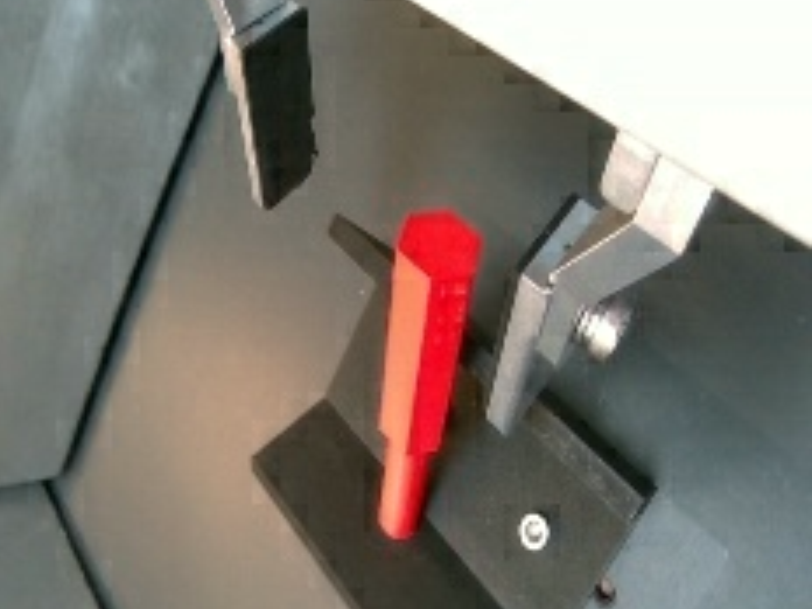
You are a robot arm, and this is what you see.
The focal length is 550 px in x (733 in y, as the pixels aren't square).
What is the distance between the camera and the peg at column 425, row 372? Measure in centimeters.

15.0 centimeters

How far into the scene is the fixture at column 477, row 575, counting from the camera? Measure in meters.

0.202 meters

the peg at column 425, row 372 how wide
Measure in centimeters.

2.2 centimeters

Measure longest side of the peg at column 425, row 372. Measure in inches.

4.0 inches

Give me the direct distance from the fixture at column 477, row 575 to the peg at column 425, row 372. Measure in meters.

0.080 meters

